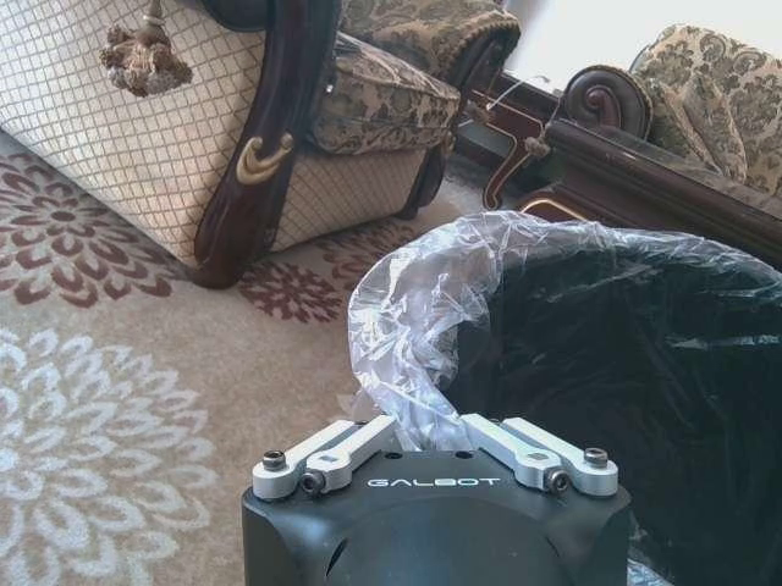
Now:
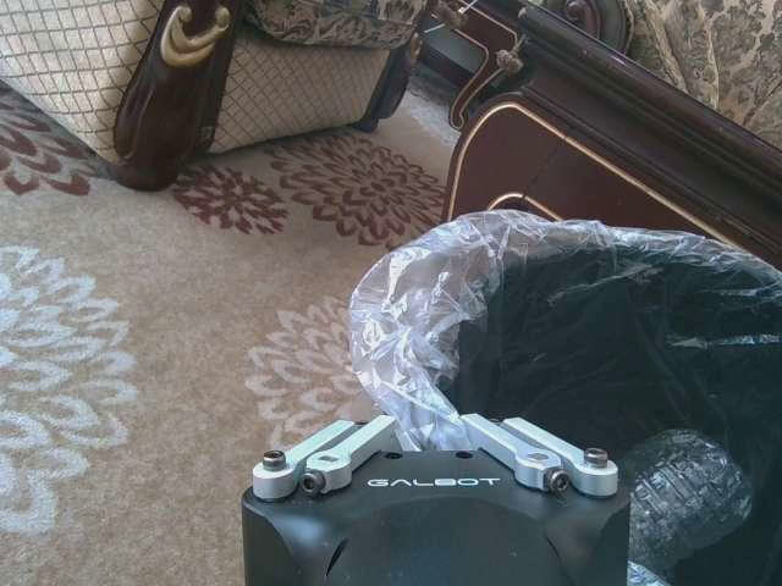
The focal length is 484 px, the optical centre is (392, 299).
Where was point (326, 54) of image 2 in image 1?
[372, 159]
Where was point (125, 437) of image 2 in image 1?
[208, 520]
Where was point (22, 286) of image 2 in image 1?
[119, 381]
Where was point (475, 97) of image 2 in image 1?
[509, 180]
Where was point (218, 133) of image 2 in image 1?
[279, 234]
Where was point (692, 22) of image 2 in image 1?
[709, 101]
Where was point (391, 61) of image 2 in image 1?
[427, 158]
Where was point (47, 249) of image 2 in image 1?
[138, 347]
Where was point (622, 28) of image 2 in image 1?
[642, 111]
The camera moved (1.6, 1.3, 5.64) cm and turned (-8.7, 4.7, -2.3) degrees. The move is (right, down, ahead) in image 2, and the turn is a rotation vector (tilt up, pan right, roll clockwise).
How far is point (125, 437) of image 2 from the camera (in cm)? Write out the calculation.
Match in image 1: (208, 520)
Lens distortion: small
With the camera's turn undone = (208, 520) rotated by (8.7, -4.7, 2.3) degrees = (165, 434)
Parallax in x = 165 - 125 = 40 px
Pixels from centre = 165 - 392 = -227 px
Depth = (focal length · move right - pixels from centre · move ahead) / parallax = (484 · 1.6 - (-227) · 5.64) / 40 = (774.4 - (-1280.28)) / 40 = 2054.68 / 40 = 51.4 cm
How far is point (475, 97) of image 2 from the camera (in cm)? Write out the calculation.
Match in image 1: (509, 180)
Lens distortion: small
With the camera's turn undone = (509, 180) rotated by (8.7, -4.7, 2.3) degrees = (479, 105)
Parallax in y = 105 - 97 = 8 px, too small to triangulate
Depth ≈ 188.5 cm
